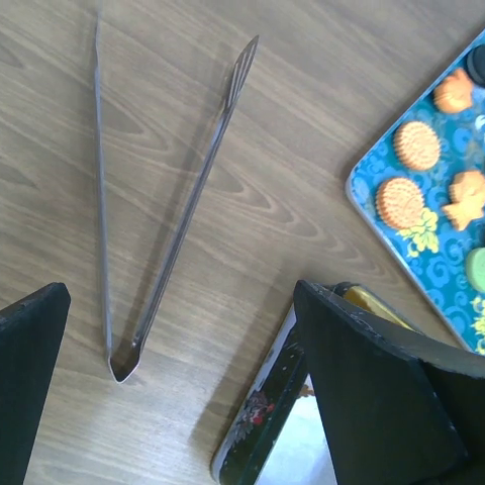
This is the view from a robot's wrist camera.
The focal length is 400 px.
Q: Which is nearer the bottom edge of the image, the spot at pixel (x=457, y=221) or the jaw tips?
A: The jaw tips are closer to the bottom edge than the spot at pixel (x=457, y=221).
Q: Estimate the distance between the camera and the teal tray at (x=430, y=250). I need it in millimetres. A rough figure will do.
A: Roughly 371 mm from the viewpoint.
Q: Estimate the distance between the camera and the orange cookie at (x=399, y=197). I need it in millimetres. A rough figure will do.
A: Roughly 352 mm from the viewpoint.
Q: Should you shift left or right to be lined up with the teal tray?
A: I'm going with right.
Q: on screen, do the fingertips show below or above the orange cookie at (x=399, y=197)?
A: The fingertips appear below the orange cookie at (x=399, y=197) in the picture.
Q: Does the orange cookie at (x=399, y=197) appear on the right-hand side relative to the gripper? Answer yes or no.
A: yes
